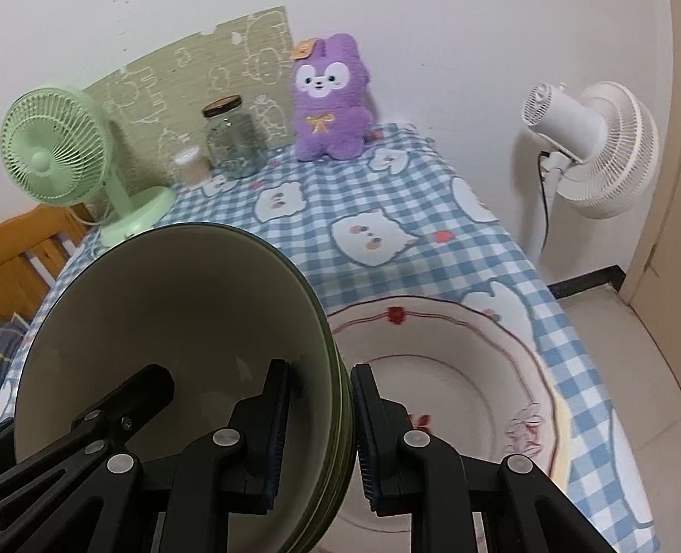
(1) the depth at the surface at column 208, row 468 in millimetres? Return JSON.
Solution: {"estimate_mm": 61}
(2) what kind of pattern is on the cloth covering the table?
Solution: it has blue and white checks with white cartoon animals on it.
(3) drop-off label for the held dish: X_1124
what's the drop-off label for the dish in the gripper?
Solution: the held dish's drop-off label is X_1124.
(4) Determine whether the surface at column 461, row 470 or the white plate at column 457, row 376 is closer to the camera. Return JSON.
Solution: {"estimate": "surface at column 461, row 470"}
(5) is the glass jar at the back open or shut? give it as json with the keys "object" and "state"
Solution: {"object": "glass jar", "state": "shut"}
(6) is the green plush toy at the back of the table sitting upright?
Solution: the plush toy is upright, but it's purple, not green.
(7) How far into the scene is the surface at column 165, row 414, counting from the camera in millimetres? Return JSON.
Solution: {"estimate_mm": 131}
